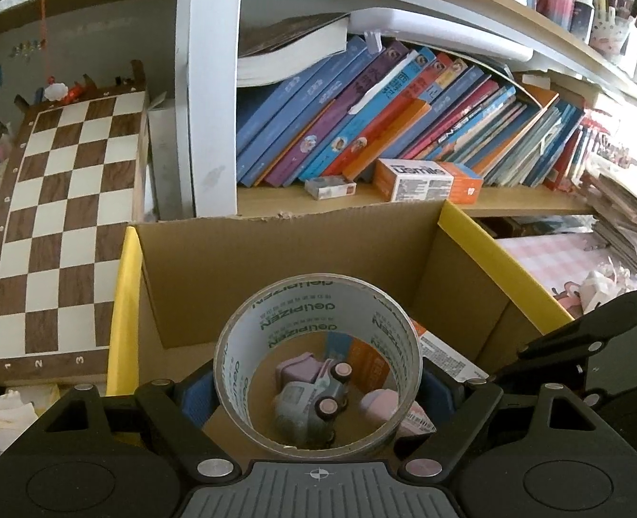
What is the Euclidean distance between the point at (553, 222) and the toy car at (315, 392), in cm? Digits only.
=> 66.4
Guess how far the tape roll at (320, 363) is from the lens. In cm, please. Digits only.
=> 22.6
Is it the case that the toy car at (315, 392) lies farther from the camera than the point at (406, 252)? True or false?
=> False
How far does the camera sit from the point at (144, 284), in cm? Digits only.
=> 21.4
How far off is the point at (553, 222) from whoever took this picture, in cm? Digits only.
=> 62.1
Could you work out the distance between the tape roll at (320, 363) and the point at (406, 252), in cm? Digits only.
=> 11.8
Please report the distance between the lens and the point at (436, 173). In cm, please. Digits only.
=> 42.6
